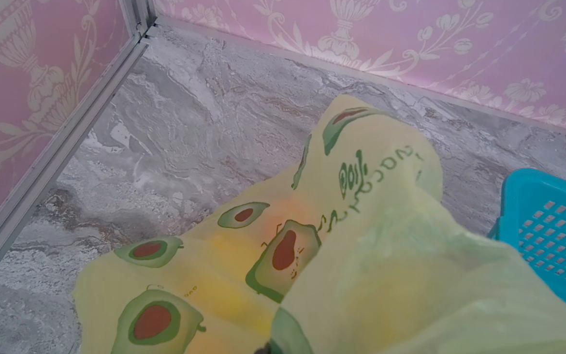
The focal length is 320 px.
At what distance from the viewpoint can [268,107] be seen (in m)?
0.444

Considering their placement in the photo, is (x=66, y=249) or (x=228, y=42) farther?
(x=228, y=42)

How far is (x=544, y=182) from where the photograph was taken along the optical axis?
0.967 ft

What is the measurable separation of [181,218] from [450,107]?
1.339ft

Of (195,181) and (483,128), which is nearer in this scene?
(195,181)

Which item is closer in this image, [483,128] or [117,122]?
[117,122]

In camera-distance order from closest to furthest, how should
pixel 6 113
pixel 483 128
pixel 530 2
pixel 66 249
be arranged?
pixel 66 249 → pixel 6 113 → pixel 530 2 → pixel 483 128

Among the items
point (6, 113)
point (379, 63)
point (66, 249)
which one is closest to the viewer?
point (66, 249)

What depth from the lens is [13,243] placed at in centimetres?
31.2

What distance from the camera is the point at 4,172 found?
36.8cm

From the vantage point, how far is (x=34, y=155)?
1.331ft

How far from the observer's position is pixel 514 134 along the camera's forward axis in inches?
18.87

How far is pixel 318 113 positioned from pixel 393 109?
113 mm

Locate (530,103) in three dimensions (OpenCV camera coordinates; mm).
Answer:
(374, -104, 505)

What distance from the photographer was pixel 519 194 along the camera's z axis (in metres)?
0.295

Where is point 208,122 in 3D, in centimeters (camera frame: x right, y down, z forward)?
(-9.6, -6.5, 41.7)

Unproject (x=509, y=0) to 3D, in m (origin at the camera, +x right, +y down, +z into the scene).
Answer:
(0.274, -0.200, 0.405)

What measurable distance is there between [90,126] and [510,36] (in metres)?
0.546

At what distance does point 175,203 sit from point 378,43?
361 mm

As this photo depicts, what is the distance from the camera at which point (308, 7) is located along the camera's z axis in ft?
1.550

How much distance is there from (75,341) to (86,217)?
0.368ft

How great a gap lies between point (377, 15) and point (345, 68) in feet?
0.263

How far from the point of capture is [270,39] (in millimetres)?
527
